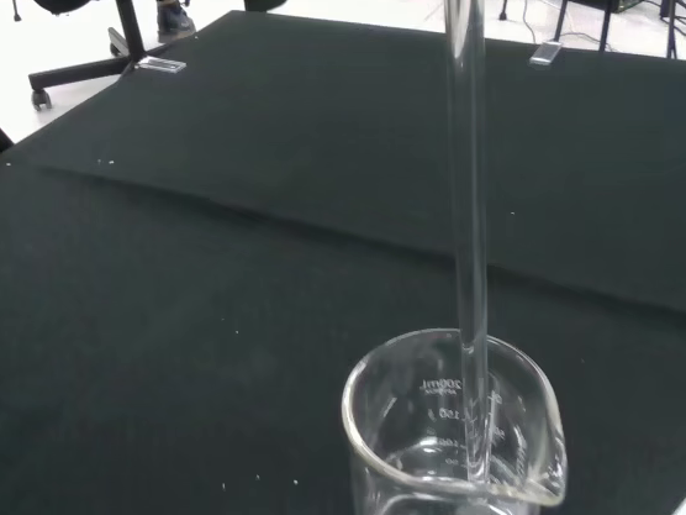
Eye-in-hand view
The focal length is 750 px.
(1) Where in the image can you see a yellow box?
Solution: can't see any yellow box
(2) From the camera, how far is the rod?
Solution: approx. 18.7 in
